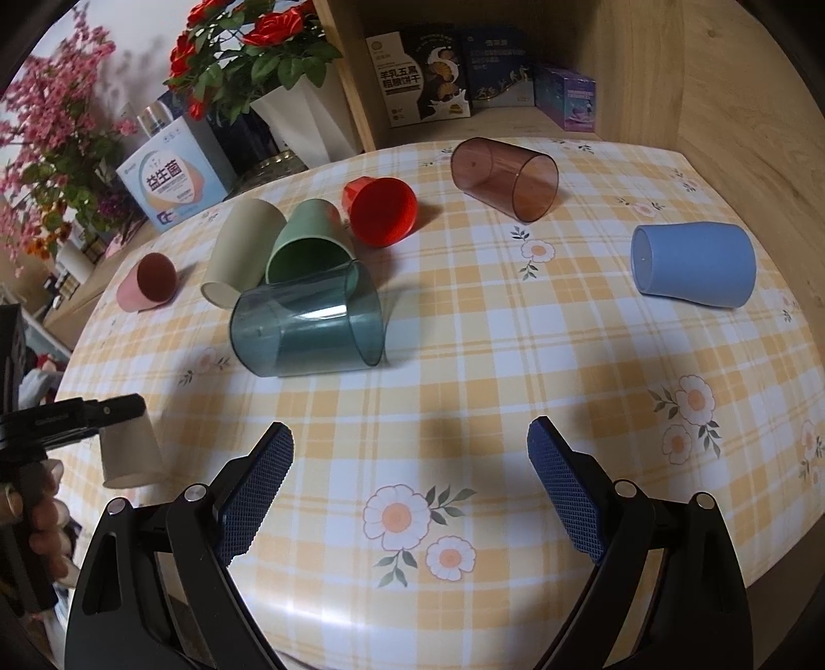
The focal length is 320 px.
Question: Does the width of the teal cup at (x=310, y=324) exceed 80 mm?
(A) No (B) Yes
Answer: A

